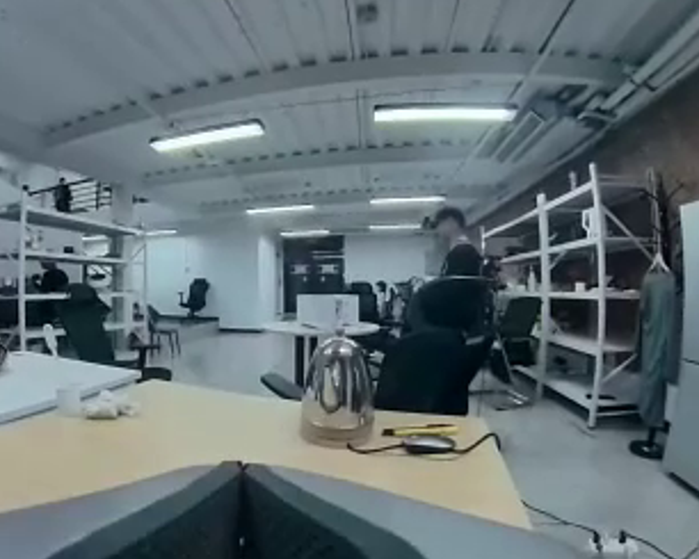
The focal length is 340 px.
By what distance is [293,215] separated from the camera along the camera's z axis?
16.903ft

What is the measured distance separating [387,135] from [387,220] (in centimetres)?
141.1

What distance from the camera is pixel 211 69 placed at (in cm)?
240.9

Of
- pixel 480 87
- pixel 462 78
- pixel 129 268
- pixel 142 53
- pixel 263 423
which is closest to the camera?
pixel 263 423

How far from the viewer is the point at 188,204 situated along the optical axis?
472.0cm

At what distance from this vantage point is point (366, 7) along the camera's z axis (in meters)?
2.01

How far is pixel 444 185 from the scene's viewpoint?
511.9 centimetres

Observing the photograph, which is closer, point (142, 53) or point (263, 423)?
point (263, 423)

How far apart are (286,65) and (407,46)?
3.112ft

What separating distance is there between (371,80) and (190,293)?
394.3 cm

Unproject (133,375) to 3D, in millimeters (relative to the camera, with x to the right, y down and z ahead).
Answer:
(-733, 339, 1003)

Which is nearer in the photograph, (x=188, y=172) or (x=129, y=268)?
(x=129, y=268)

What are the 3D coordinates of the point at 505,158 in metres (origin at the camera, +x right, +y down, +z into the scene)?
(1.921, -1.432, 4.115)

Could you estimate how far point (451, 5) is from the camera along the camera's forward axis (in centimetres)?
201.5

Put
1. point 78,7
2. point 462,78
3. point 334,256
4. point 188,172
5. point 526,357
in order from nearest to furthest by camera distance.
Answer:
point 78,7 < point 462,78 < point 526,357 < point 188,172 < point 334,256

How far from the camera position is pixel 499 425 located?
269.0cm

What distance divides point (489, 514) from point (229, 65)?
304.7 centimetres

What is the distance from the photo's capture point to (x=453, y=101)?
3.21 metres

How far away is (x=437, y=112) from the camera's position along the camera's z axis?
9.106 feet

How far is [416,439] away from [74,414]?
77.7 cm

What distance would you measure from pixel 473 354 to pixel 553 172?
3.94 metres

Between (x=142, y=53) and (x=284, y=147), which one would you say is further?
(x=284, y=147)

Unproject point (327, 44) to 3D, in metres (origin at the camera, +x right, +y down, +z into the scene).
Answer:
(-0.077, -1.757, 2.344)
